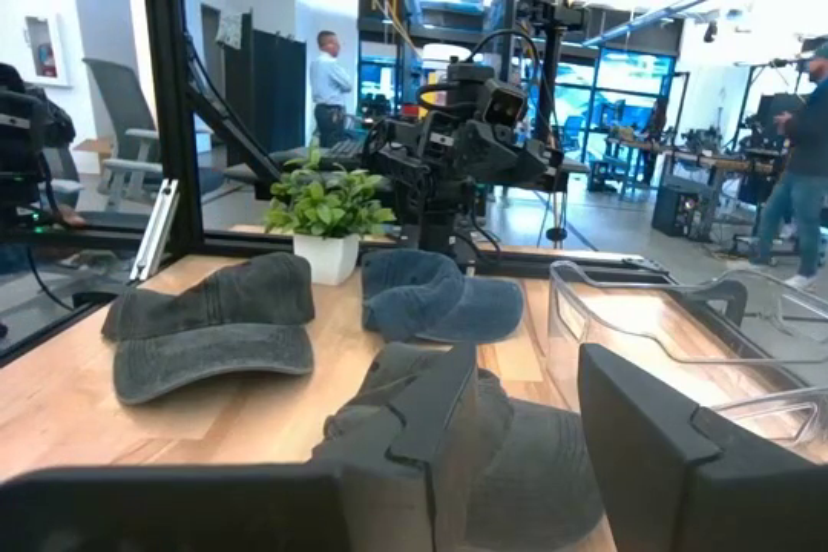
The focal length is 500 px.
> How close are the fingertips to the dark grey hat at (537, 506), distance-wise? In centimetres, please.
20.1 cm
